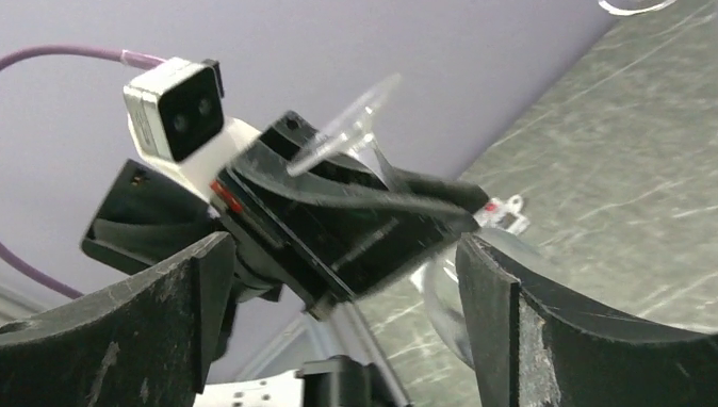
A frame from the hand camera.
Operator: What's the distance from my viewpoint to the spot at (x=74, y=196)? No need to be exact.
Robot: 60 cm.
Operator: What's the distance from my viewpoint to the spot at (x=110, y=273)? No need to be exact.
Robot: 66 cm.
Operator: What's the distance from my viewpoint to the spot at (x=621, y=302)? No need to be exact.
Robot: 48 cm.
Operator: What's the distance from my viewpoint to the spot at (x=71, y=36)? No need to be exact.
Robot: 52 cm.
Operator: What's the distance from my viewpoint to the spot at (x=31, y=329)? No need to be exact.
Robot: 7 cm.
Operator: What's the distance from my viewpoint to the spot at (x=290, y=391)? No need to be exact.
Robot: 47 cm.
